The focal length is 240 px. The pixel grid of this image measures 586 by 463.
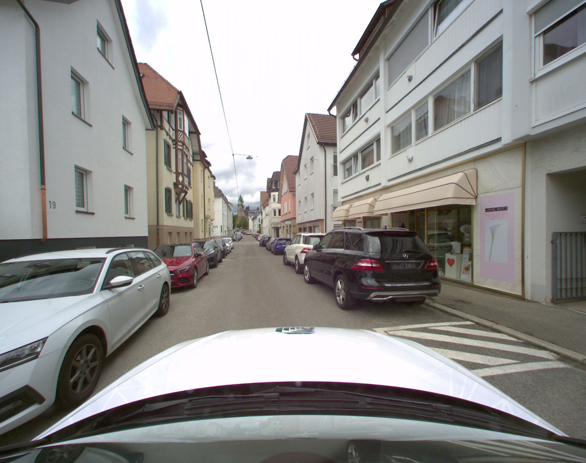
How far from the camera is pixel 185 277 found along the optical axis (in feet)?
22.3

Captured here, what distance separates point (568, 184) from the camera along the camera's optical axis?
5.02 metres

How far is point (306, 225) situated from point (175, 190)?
12236 millimetres

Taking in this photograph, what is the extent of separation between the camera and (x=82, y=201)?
822 cm

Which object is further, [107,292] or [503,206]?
[503,206]

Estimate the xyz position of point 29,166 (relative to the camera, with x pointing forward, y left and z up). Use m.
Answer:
(5.92, 6.54, 1.60)

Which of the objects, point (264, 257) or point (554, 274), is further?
point (264, 257)

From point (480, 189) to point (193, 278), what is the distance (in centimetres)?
844

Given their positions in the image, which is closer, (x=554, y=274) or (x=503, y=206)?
(x=554, y=274)

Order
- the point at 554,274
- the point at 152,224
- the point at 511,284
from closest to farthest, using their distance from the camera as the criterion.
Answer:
1. the point at 554,274
2. the point at 511,284
3. the point at 152,224

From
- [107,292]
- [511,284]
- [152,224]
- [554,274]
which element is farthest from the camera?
[152,224]

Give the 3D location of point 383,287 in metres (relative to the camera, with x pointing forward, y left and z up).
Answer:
(4.43, -1.68, -1.03)

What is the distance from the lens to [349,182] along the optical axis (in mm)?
13599

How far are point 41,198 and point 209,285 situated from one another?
4855mm

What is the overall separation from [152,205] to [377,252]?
1570 centimetres

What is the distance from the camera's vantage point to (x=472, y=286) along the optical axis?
249 inches

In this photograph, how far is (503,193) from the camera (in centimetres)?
556

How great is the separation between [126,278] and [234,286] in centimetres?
450

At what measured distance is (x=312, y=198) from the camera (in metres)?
22.3

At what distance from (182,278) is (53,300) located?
4.69 metres

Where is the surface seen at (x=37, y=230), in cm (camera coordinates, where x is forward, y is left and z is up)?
(604, 650, 3)

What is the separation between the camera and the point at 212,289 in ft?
23.8

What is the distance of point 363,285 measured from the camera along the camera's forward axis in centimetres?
441
